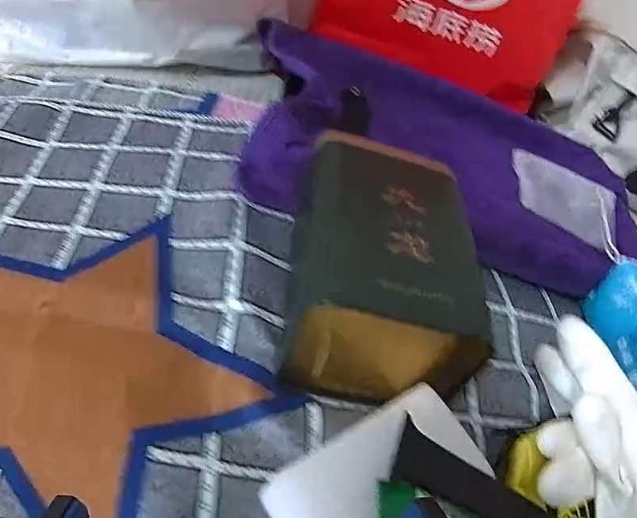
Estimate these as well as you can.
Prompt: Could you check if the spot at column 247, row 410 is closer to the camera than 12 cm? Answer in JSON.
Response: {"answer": false}

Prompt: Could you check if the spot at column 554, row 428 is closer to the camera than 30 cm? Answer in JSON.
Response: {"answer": true}

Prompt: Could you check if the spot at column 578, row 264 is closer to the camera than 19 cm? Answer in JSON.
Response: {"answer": false}

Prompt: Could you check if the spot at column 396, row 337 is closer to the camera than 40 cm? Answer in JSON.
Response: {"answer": true}

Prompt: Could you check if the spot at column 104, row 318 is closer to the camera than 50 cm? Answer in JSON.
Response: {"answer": true}

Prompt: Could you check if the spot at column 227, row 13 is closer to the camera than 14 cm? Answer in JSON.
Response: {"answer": false}

